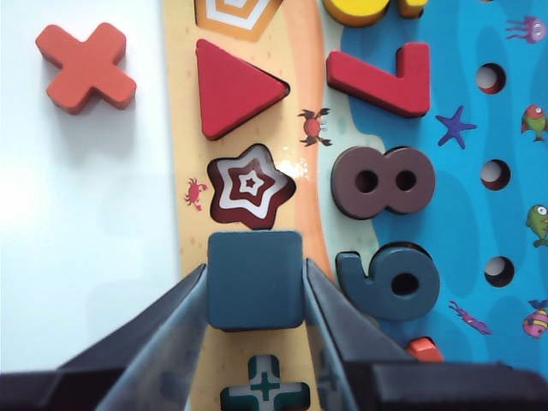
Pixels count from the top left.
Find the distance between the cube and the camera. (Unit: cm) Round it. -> 11 centimeters from the camera.
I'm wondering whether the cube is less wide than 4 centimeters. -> Yes.
